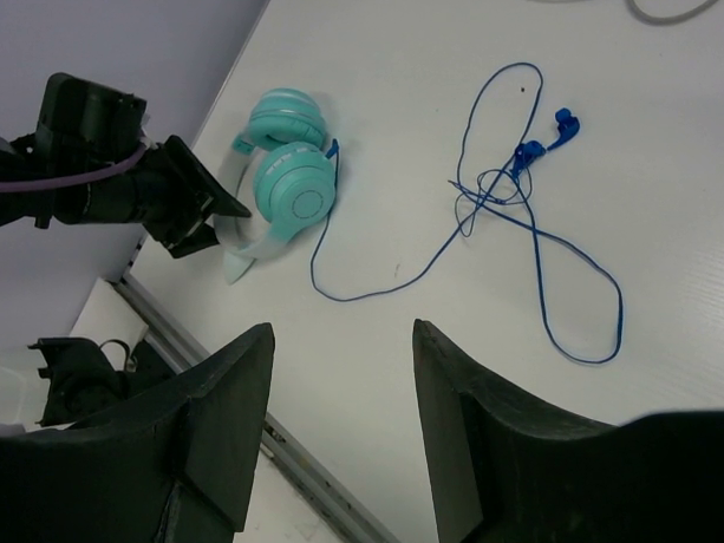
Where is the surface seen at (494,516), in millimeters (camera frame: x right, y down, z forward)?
(18, 33, 62)

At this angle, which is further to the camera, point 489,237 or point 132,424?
point 489,237

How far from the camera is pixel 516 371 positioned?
0.344 meters

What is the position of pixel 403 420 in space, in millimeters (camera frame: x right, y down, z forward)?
(34, 123, 384)

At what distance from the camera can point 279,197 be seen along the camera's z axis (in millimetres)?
448

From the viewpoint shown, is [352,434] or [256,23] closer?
[352,434]

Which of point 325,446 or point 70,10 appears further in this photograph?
point 70,10

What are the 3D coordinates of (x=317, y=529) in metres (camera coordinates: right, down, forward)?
(-0.039, 0.222, 0.398)

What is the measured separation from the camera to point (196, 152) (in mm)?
685

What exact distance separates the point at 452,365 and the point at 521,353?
26.6 cm

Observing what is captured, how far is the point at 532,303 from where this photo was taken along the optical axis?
352 mm

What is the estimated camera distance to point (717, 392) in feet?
0.903

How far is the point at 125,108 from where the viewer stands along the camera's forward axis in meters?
0.382

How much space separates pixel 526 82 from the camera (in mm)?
407

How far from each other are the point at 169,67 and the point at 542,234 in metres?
0.608

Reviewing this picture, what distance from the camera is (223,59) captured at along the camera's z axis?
0.741 metres

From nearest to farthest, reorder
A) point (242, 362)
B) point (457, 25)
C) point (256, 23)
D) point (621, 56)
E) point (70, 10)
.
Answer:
point (242, 362)
point (621, 56)
point (457, 25)
point (70, 10)
point (256, 23)

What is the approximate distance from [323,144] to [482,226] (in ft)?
0.729

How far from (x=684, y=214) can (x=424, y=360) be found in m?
0.284

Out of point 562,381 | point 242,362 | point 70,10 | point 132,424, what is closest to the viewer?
point 132,424

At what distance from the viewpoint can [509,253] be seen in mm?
373

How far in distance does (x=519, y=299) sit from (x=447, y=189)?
0.405 ft

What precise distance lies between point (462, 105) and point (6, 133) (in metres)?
0.573
